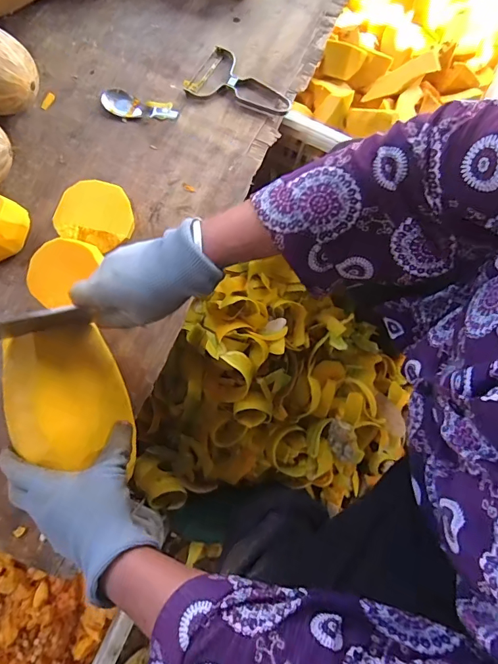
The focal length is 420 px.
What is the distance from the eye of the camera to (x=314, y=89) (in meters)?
0.614

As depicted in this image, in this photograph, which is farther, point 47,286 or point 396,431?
point 396,431

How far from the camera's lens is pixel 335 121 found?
59.5 cm

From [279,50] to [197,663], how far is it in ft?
2.344

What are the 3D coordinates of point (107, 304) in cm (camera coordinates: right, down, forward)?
(-12.2, -2.6, 34.9)

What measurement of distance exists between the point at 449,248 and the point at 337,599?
284 millimetres

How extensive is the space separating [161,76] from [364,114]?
304 mm

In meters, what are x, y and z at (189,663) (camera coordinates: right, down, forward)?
(-0.043, 0.221, 0.304)

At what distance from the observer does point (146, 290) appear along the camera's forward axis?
34.0 centimetres

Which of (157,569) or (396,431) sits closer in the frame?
(157,569)

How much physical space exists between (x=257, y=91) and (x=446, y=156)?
0.402m

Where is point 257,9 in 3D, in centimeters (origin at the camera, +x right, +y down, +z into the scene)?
(1.2, -50.6, 61.2)

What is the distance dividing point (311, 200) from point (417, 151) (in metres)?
0.080

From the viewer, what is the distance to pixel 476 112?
0.268 meters

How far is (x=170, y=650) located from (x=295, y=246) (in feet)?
1.000

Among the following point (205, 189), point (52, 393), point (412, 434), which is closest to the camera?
point (52, 393)

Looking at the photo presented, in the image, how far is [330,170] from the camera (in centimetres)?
31.9

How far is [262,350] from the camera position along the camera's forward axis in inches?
24.20

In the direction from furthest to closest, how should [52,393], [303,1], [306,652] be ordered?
[303,1]
[52,393]
[306,652]

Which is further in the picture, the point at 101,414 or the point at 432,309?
the point at 432,309

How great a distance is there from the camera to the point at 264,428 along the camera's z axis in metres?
0.720

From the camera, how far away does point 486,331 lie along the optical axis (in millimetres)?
287

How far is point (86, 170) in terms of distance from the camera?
54.9 centimetres
